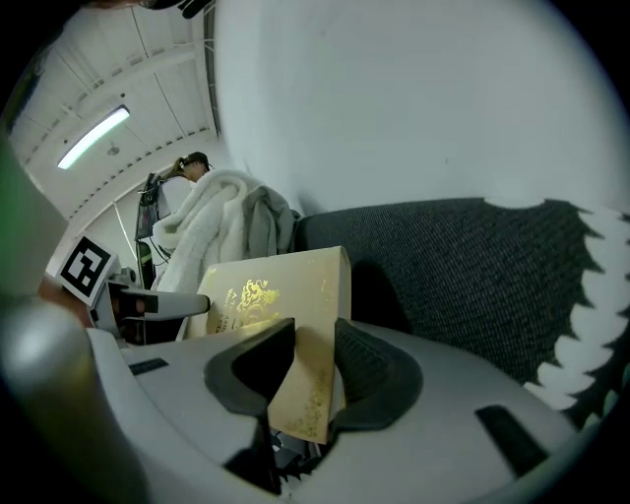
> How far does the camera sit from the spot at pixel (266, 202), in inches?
13.4 in
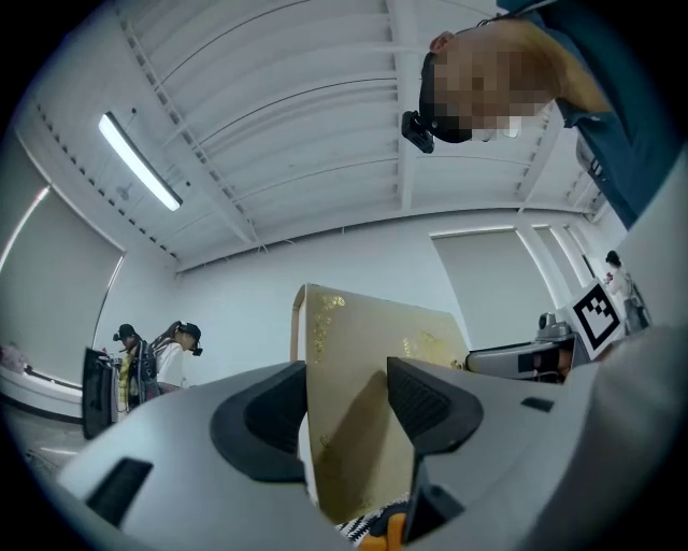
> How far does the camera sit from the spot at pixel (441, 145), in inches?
43.7 in
